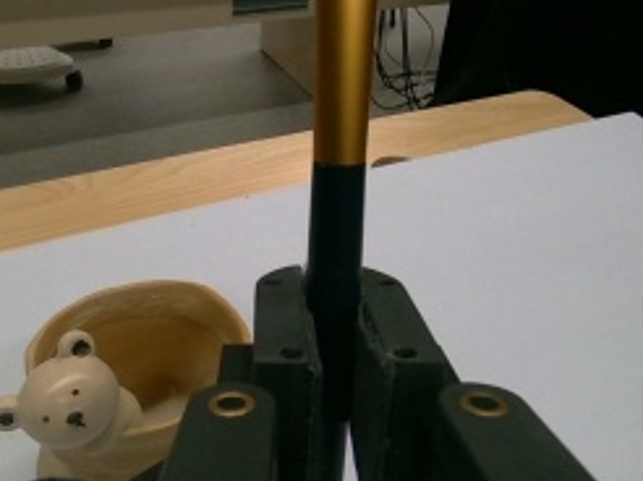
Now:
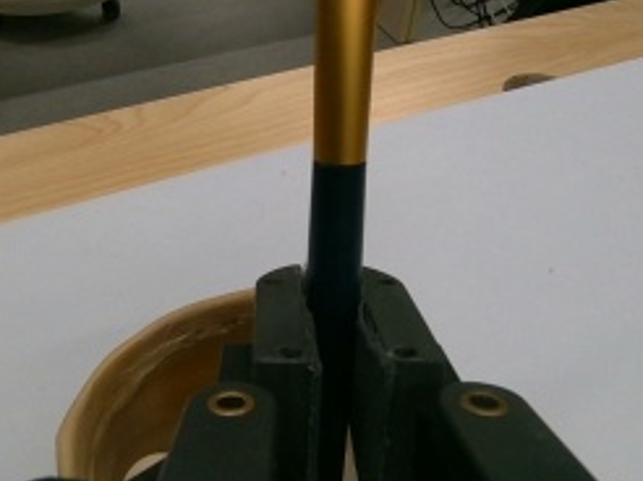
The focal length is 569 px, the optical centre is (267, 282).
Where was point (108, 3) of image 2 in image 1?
[72, 76]
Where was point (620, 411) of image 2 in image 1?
hidden
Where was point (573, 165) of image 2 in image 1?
[405, 223]
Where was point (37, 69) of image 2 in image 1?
[2, 133]
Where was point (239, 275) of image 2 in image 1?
hidden
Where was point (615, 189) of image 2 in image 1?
[432, 240]
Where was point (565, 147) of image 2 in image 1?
[402, 210]
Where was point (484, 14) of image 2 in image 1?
[413, 97]
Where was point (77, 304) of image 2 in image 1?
[36, 313]
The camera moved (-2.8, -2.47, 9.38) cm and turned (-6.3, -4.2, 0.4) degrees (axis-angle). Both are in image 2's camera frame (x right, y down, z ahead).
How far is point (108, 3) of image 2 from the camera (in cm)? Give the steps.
Same point in image 1: (72, 76)
Lens distortion: small
Without the rotation = (72, 76) rotated by (6.3, 4.2, -0.4) degrees = (108, 9)
Parallax in y = 9 - 3 = 6 px, too small to triangulate
Estimated depth ≈ 156.9 cm
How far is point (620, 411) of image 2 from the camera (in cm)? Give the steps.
Same point in image 1: hidden, so can't triangulate
Estimated depth ≈ 19.0 cm
